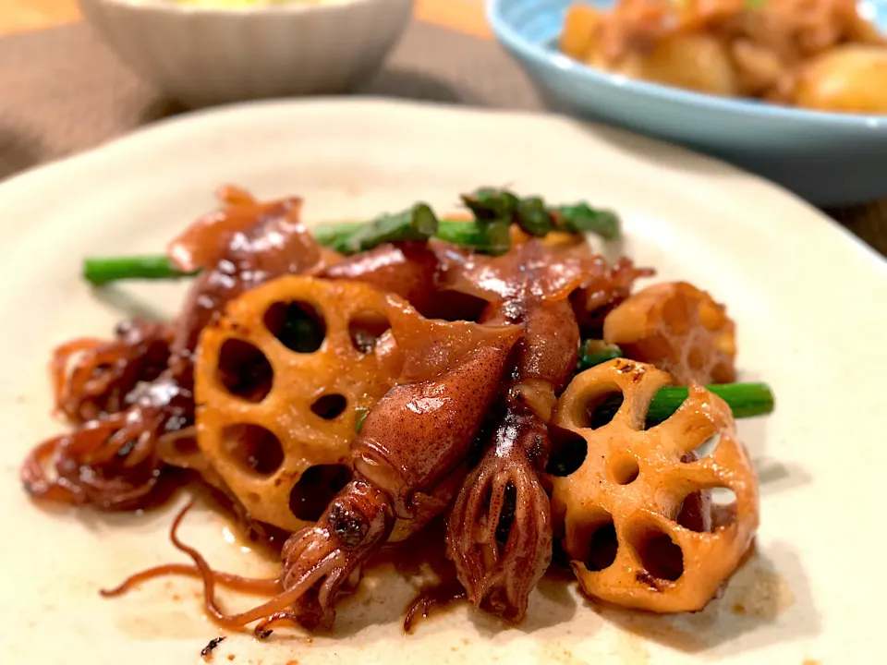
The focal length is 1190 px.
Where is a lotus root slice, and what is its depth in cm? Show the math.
Location: (650, 493)
Edge pixels: (621, 358), (676, 611)
Size in the image = sqrt((676 - 621)^2 + (611 - 358)^2) = 259 px
Physical size: about 5.1 cm
Distance = focal length * physical size / size in the image = 1190 * 5.1 / 259 = 23.4 cm
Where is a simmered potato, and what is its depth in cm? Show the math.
Location: (686, 65)
Edge pixels: (625, 59), (735, 69)
Size in the image = sqrt((735 - 625)^2 + (69 - 59)^2) = 110 px
Physical size: about 3.6 cm
Distance = focal length * physical size / size in the image = 1190 * 3.6 / 110 = 38.9 cm
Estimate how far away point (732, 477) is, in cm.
22.3
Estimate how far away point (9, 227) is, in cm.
31.3
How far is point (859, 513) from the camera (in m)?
0.25
